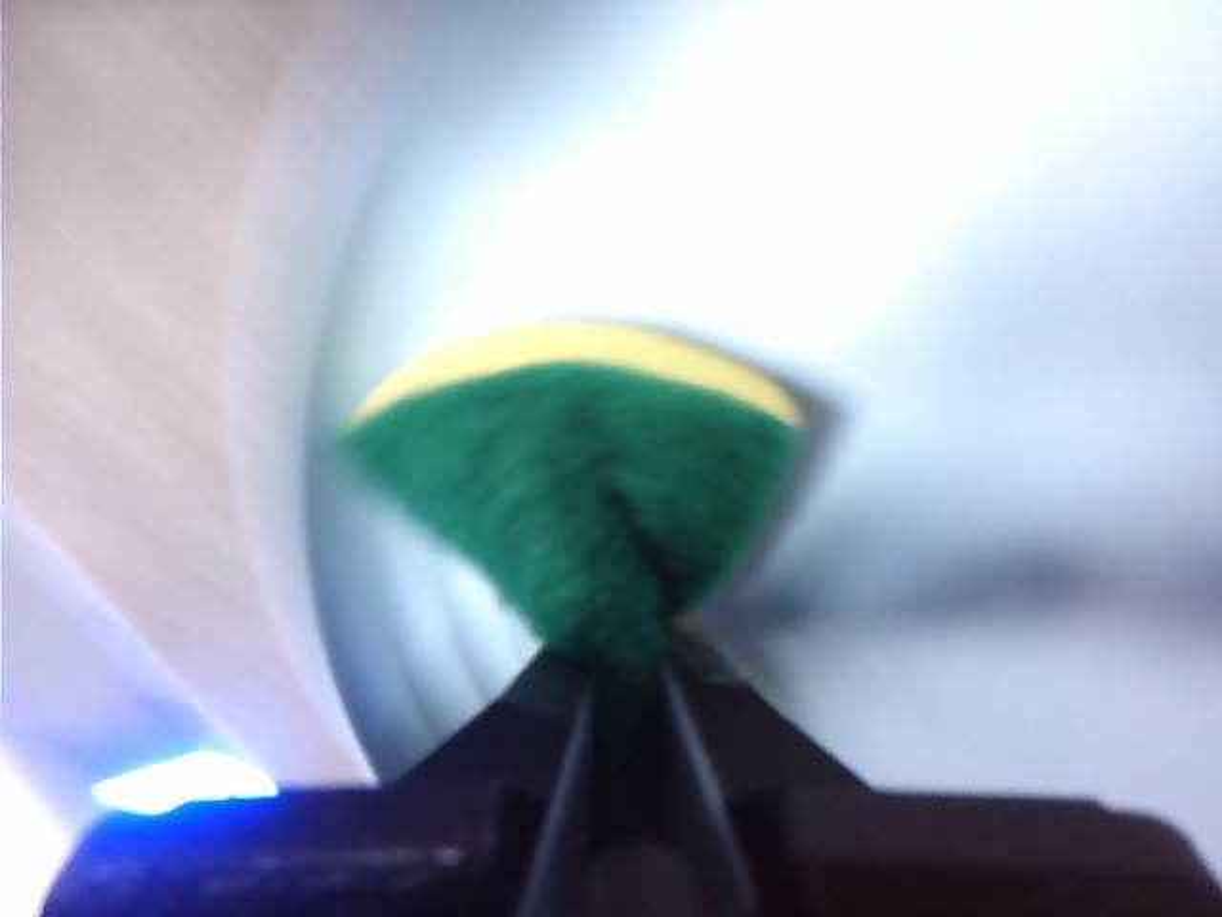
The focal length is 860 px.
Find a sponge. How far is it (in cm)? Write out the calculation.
Position in the image: (604, 463)
Opposite edges: (450, 344), (730, 569)
Size in pixels = sqrt((730 - 450)^2 + (569 - 344)^2) = 359 px
True size: about 6.5 cm
Distance from the camera = focal length * true size / size in pixels = 860 * 6.5 / 359 = 15.6 cm
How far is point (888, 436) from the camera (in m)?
0.162
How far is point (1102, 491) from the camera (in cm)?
16.0
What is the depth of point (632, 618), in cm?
12.2
